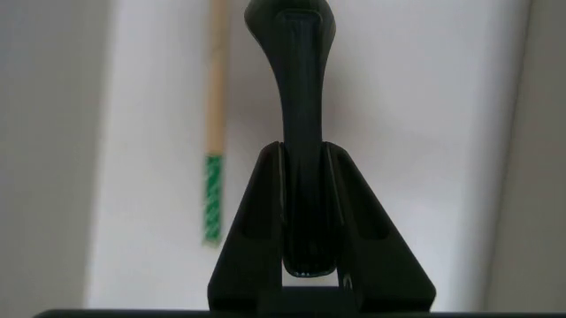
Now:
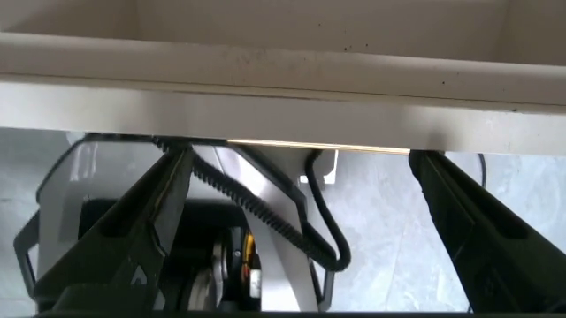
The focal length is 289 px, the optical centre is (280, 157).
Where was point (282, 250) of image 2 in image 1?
out of view
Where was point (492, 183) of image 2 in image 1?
out of view
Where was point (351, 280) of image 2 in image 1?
out of view
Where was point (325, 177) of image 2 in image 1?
out of view
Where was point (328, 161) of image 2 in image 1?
out of view
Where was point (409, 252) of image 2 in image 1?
out of view
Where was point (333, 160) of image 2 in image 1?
out of view
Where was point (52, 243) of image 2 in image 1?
out of view
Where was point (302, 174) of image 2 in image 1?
out of view
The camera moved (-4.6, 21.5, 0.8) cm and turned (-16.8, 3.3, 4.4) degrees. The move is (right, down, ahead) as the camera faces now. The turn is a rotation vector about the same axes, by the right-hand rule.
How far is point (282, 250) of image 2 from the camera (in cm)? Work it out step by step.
Same point in image 1: out of view, so can't triangulate
Estimated depth: about 48.7 cm
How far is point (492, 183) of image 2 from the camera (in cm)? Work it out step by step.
Same point in image 1: out of view, so can't triangulate
Estimated depth: about 74.0 cm
